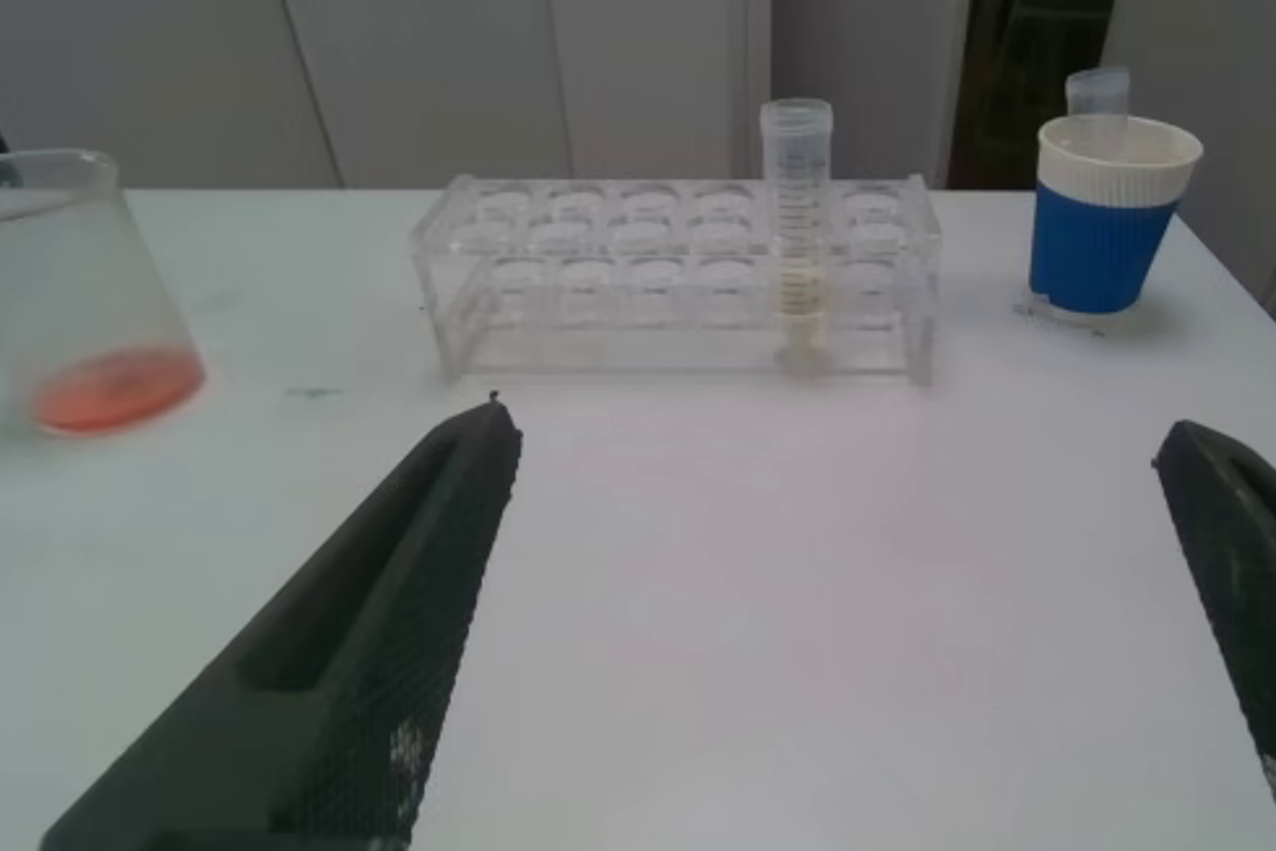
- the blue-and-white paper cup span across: 0.06 metres.
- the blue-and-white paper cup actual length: 0.10 metres.
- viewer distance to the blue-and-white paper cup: 0.42 metres.
